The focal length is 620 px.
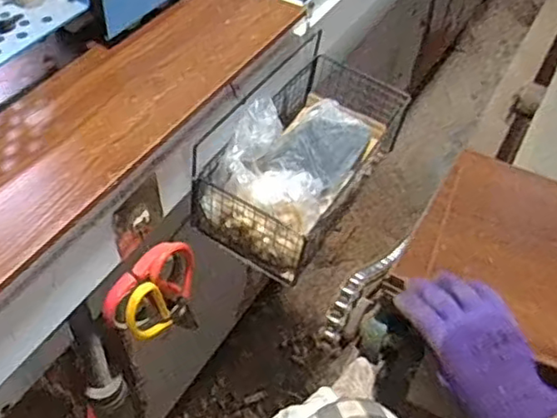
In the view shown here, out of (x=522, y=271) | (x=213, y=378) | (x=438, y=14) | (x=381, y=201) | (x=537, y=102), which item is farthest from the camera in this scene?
(x=438, y=14)

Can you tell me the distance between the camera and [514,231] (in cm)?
69.5

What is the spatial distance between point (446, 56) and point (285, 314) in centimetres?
120.5

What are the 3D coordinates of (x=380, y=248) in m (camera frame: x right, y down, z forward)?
(0.284, 0.111, 1.740)

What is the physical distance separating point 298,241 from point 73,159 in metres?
0.23

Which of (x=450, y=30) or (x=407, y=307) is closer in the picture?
(x=407, y=307)

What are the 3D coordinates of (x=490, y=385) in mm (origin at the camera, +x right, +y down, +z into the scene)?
(177, 148, 523)

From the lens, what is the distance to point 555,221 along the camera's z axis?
710mm

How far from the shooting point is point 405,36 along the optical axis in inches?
63.54

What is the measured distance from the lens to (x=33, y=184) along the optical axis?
0.50m

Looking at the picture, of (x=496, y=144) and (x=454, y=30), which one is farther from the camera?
(x=454, y=30)

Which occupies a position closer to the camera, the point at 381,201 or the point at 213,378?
the point at 213,378

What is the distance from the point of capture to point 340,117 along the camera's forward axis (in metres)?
0.78

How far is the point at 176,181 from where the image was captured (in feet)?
2.00

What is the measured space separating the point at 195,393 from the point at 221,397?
6.1 cm

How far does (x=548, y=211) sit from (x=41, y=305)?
558 mm

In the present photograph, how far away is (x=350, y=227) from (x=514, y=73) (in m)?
0.62

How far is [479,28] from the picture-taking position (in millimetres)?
2353

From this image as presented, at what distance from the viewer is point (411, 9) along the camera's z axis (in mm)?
1577

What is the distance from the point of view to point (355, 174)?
0.72 m

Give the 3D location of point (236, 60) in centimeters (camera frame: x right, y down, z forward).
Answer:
(-4.2, -14.6, 60.6)

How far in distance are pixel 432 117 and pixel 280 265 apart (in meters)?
1.68

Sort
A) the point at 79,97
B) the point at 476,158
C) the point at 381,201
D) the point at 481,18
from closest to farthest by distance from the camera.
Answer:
the point at 79,97, the point at 476,158, the point at 381,201, the point at 481,18
